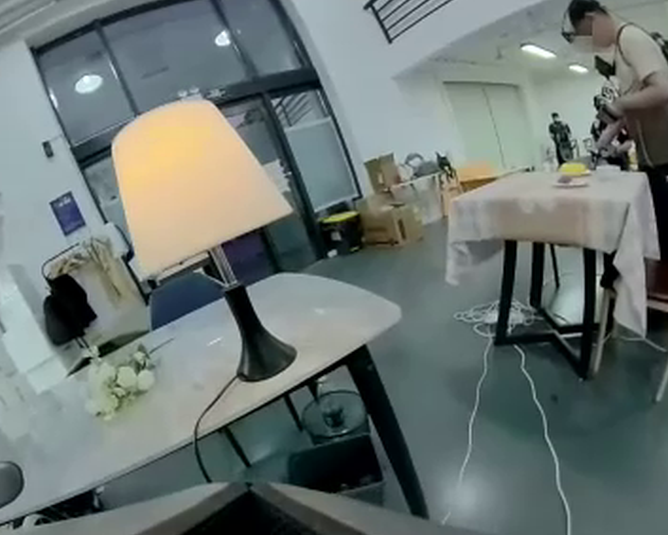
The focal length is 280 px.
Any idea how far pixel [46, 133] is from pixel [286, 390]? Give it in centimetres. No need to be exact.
roughly 410 cm
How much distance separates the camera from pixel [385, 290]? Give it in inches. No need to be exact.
roughly 100 in
